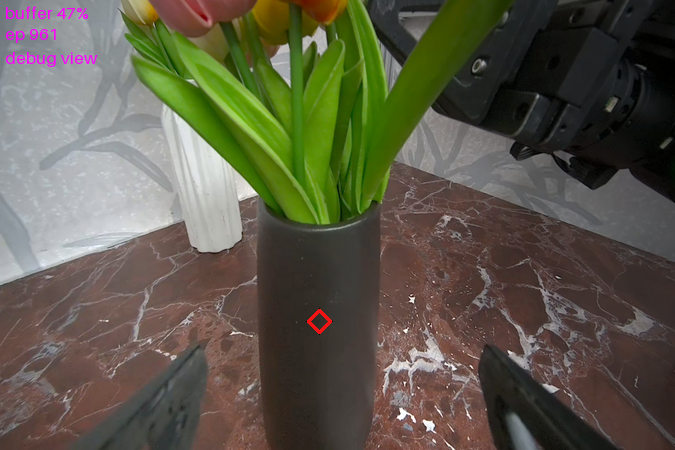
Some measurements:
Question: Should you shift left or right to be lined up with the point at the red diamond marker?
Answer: left

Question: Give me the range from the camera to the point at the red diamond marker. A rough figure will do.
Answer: roughly 6 inches

